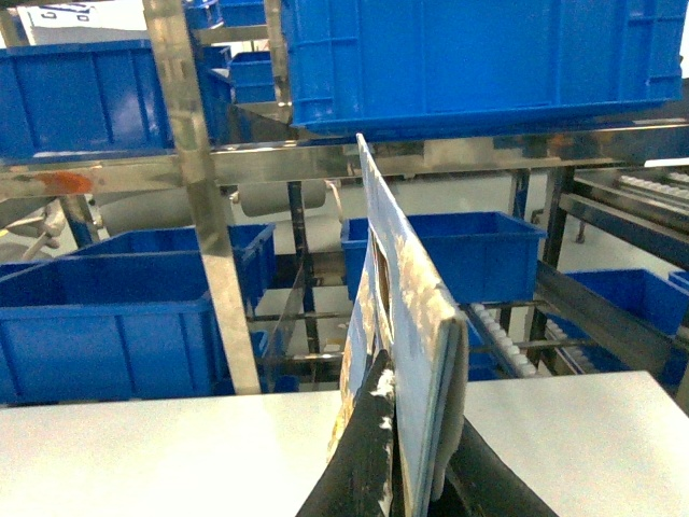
In this photo, of point x=362, y=53 and point x=298, y=203, the more distant one is point x=298, y=203.
In this image, the depth of point x=640, y=415 is roughly 54.9 centimetres.
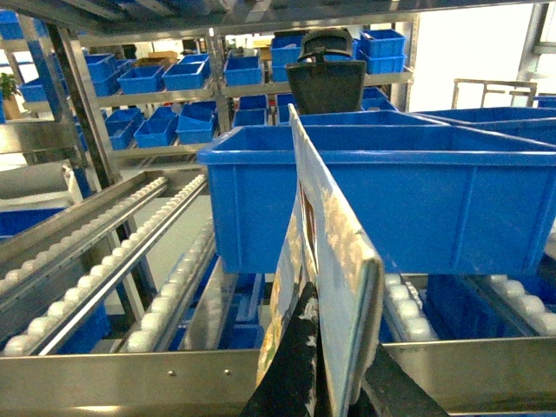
In this photo, of point x=330, y=398 and point x=240, y=184, the more distant one is point x=240, y=184.
In this image, the depth of point x=331, y=387 is roughly 7.2 centimetres.
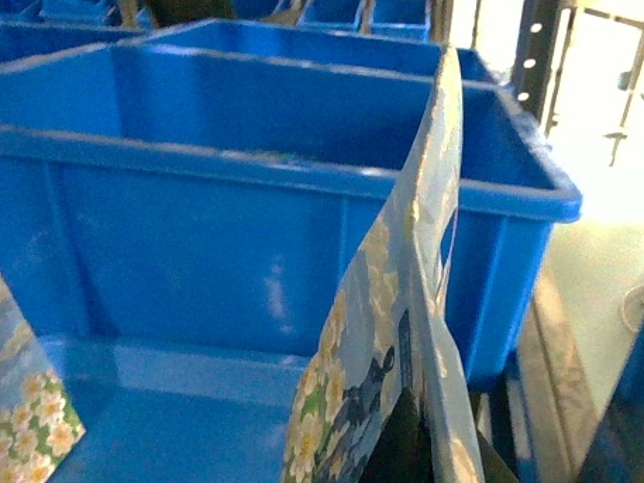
In this photo, of point x=65, y=282 and the lifted bag at x=398, y=347, the more distant one is point x=65, y=282.
In this image, the depth of point x=195, y=210 is roughly 37.3 centimetres.
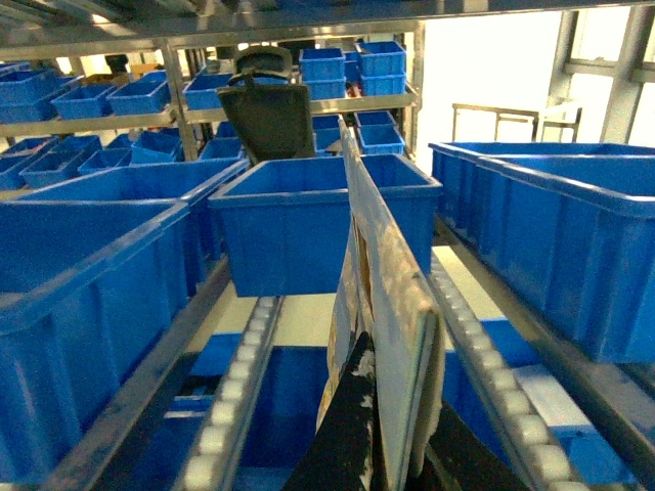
In this photo, of point x=594, y=301 and point x=272, y=162, the more distant one is point x=272, y=162.
In this image, the depth of point x=234, y=408 is roughly 42.9 centimetres.
